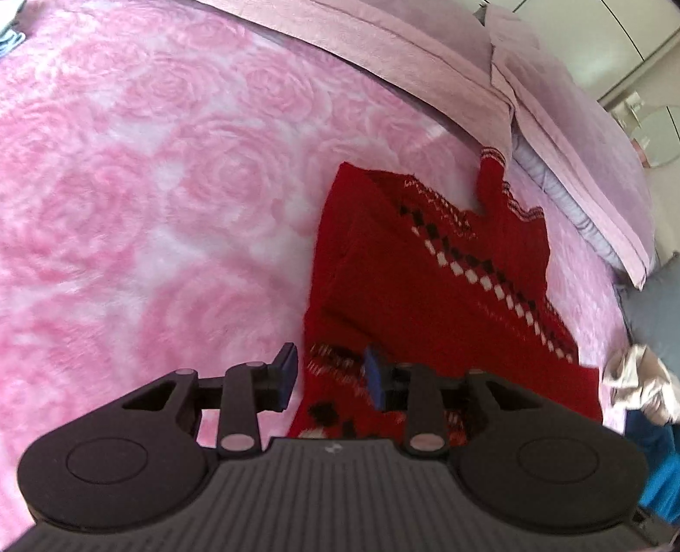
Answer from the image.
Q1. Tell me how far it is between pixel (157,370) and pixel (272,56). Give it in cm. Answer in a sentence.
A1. That's roughly 35.1 cm.

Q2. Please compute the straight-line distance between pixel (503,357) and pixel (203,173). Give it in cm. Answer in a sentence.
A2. That's roughly 30.5 cm.

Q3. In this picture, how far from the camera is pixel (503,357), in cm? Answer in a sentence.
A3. That's 27.8 cm.

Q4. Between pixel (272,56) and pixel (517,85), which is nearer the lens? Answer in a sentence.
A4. Pixel (272,56) is closer.

